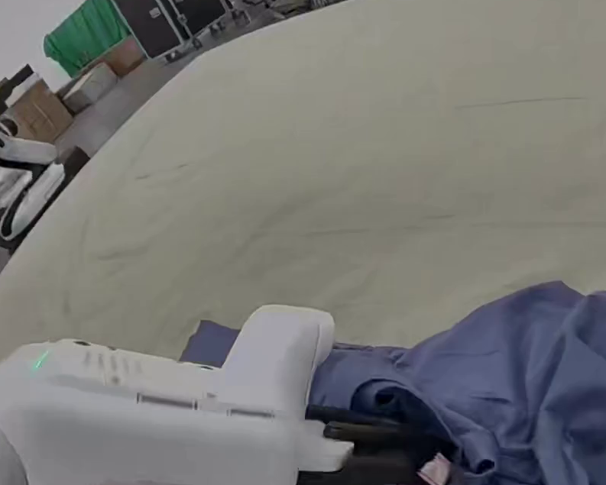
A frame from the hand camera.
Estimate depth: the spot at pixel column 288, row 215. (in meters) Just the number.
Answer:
0.528
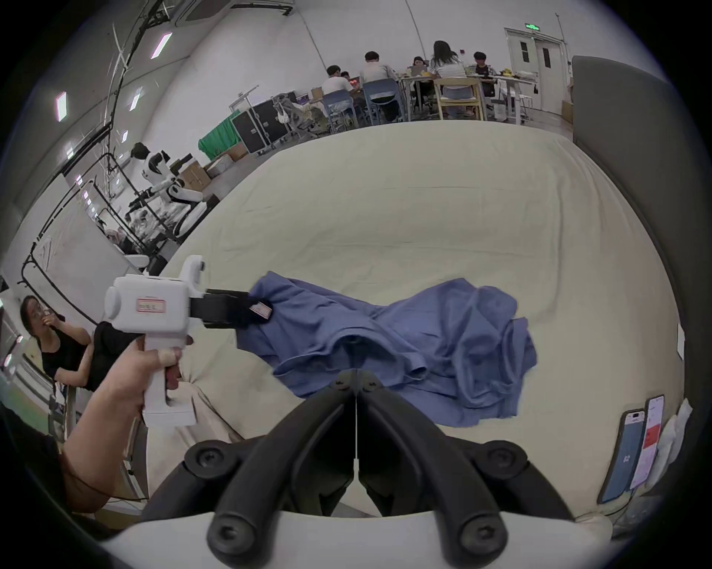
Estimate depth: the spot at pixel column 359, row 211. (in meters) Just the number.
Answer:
0.513
